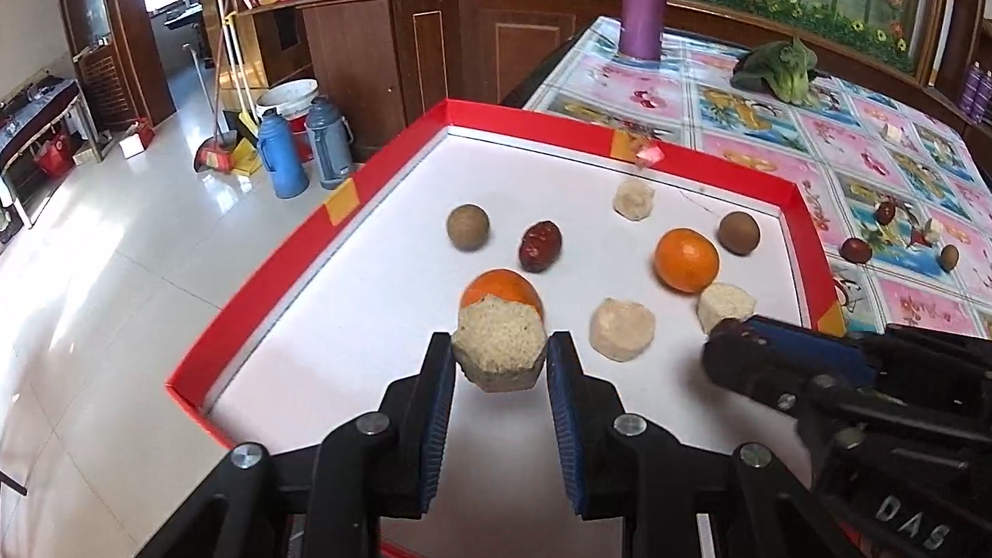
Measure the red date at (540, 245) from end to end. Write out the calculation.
Physical size ≈ 2.6 cm
Edges: (540, 221), (540, 273)
Size in the image = 273 − 221 = 52 px
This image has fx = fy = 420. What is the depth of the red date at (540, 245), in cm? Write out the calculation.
Distance = focal length × physical size / size in the image = 420 × 2.6 / 52 = 21.0 cm
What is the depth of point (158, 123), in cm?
241.5
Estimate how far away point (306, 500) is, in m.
0.063
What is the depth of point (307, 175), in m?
1.648
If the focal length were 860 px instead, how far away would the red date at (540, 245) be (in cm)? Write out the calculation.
Distance = focal length × physical size / size in the image = 860 × 2.6 / 52 = 43.0 cm
